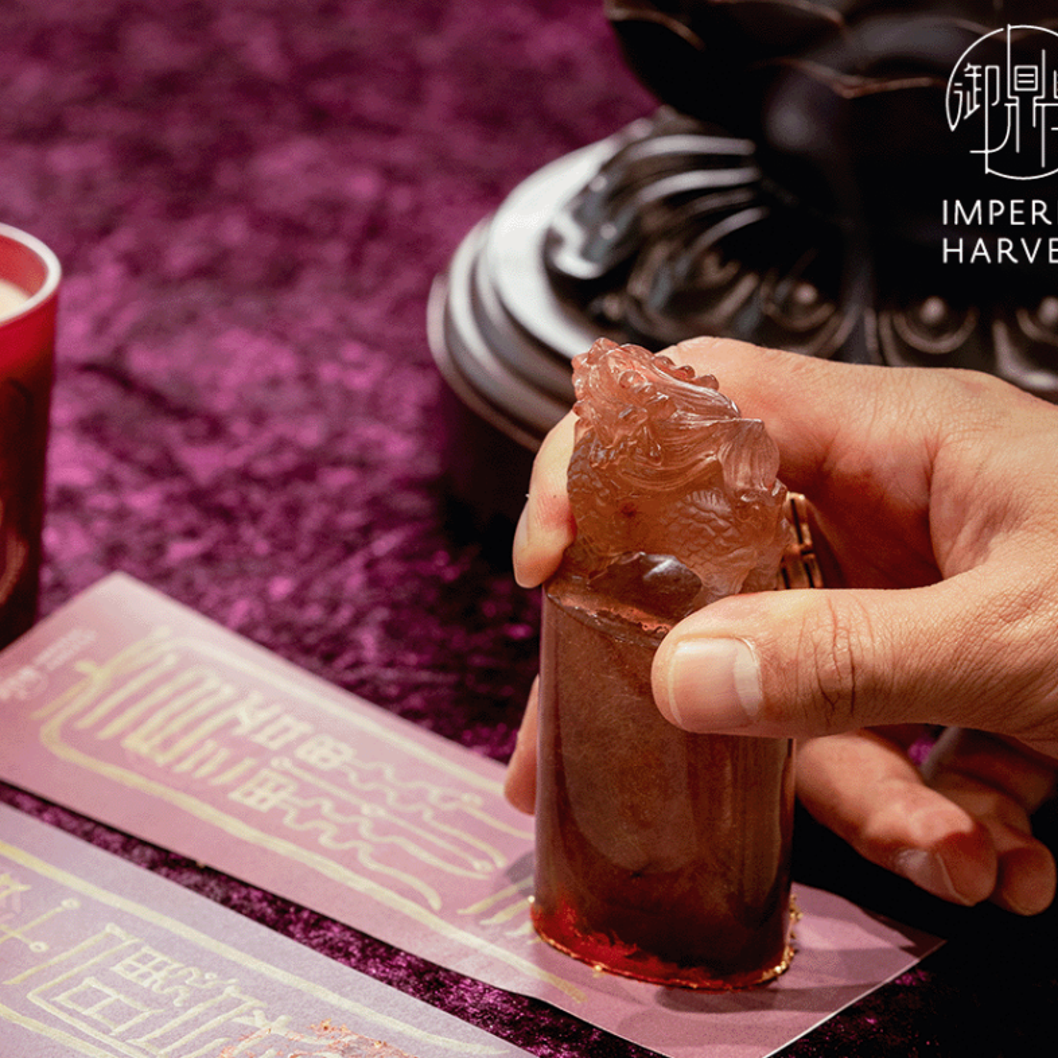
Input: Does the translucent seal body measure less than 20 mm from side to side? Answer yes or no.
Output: No.
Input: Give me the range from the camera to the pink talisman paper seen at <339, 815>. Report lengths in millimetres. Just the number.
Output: 518
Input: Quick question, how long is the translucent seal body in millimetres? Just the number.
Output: 100
